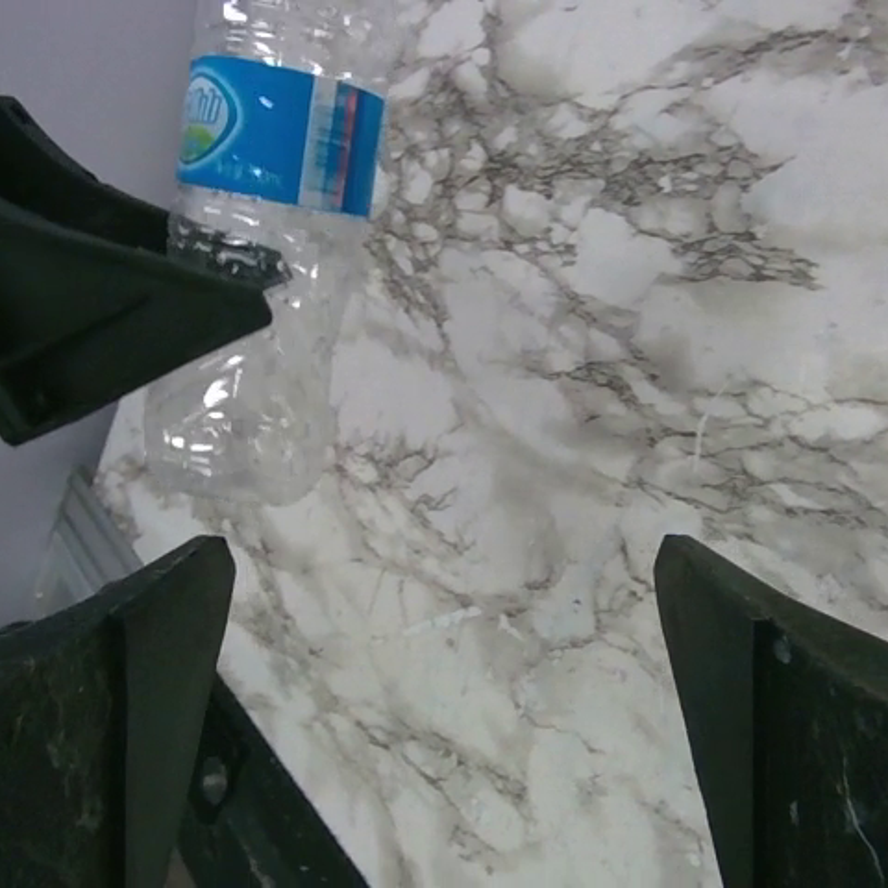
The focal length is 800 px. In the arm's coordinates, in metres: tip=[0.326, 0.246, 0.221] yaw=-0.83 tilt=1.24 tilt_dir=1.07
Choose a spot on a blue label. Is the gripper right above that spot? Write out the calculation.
Blue label: at (282, 130)
Spot straight below the gripper: (832, 589)
Gap right in the image ≈ -0.077 m
Gap up in the image ≈ 0.130 m
Image right, in the arm's axes = (cos(yaw), sin(yaw)) = (cos(-0.83), sin(-0.83)) = (0.675, -0.738)
Image up, in the arm's axes = (-sin(yaw), cos(yaw)) = (0.738, 0.675)
Move = gap right · image right + gap up · image up = -0.077 · (0.675, -0.738) + 0.130 · (0.738, 0.675) = (0.044, 0.145) m
New position = tip + move = (0.326, 0.246) + (0.044, 0.145) = (0.370, 0.391) m
Length of the move = √(0.044² + 0.145²) = 0.152 m
Lined up (within 0.02 m)? 0.152 ≥ 0.02, so no
